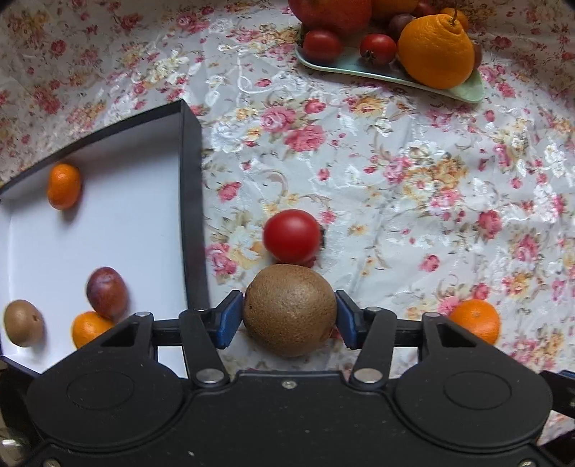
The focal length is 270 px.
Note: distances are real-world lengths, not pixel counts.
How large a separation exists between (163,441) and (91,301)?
0.168m

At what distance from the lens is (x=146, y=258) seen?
181 millimetres

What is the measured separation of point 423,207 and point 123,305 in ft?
0.757

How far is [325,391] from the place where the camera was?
56mm

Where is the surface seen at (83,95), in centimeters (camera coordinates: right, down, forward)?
(-27.2, -18.2, 23.8)

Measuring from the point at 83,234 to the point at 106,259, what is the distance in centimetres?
4.1

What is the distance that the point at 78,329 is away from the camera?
14.4 cm

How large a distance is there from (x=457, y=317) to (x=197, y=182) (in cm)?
19.5

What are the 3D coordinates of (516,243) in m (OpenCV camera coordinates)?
(0.186, 0.008, 0.162)

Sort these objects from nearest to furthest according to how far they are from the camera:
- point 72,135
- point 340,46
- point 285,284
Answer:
point 285,284 < point 340,46 < point 72,135

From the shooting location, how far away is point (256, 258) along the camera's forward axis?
178 mm

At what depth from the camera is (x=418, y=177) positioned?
0.586 feet

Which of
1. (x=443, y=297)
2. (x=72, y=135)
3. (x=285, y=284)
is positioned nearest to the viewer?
(x=285, y=284)

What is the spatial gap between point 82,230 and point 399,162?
27.4 centimetres

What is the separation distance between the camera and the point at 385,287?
167 millimetres

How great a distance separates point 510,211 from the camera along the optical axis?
164 mm

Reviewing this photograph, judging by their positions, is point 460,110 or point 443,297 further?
point 460,110

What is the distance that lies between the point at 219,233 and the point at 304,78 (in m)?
0.149

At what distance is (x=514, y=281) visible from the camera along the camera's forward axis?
0.515 ft

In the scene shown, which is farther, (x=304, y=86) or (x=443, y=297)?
(x=304, y=86)

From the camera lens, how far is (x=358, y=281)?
0.169 metres

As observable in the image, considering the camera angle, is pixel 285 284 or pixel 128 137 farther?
pixel 128 137

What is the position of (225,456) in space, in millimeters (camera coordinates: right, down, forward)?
(-12, 41, 36)
